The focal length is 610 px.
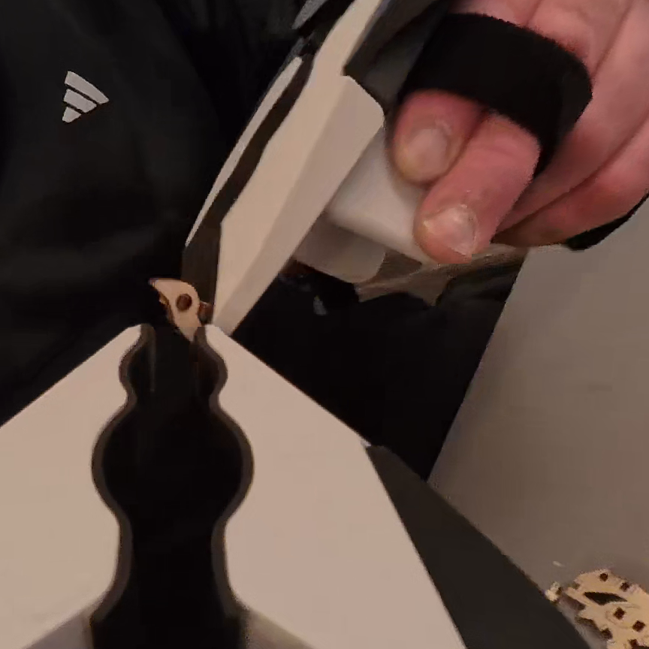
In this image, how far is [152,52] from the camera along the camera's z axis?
348 mm

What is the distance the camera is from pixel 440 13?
16.4cm

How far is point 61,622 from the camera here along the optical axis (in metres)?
0.059

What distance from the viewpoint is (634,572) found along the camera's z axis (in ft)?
0.895

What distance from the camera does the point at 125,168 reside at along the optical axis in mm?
322

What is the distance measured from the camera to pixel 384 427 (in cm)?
41.5

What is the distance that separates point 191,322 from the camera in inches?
5.88

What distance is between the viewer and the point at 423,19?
0.160m

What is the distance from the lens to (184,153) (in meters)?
0.350
